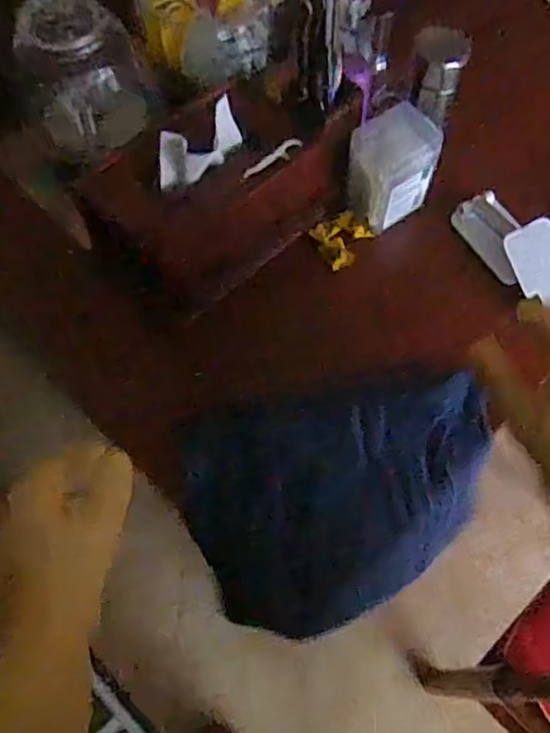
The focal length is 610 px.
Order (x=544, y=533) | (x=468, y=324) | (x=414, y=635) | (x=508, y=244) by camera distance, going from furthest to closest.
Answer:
(x=414, y=635)
(x=544, y=533)
(x=468, y=324)
(x=508, y=244)

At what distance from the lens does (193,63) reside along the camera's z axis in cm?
75.4

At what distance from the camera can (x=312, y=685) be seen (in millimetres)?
1155

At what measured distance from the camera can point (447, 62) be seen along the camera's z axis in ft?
2.07

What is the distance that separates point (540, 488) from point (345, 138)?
748mm

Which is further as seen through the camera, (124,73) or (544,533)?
(544,533)

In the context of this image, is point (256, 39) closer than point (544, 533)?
Yes

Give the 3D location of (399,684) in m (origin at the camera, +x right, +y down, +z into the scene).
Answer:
(0.254, 0.648, 1.150)

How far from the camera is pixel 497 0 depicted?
0.91 m

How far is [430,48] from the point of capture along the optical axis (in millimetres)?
637

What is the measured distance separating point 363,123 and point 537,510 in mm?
781

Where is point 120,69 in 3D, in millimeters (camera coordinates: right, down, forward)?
(-156, -306, 695)

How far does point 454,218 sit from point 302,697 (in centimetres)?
95.0

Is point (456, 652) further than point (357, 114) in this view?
Yes

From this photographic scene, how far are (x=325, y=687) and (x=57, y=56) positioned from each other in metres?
1.11

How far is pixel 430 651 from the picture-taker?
1.18m

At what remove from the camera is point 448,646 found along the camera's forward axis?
117.1cm

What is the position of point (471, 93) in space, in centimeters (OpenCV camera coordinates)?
(31.2, -42.1, 97.5)

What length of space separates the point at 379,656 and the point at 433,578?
0.644ft

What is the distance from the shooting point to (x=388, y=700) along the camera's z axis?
1141mm

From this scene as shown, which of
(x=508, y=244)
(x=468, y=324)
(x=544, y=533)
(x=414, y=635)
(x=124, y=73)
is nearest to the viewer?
(x=508, y=244)

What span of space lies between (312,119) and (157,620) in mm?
922

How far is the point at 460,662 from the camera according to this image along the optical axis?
1160 millimetres
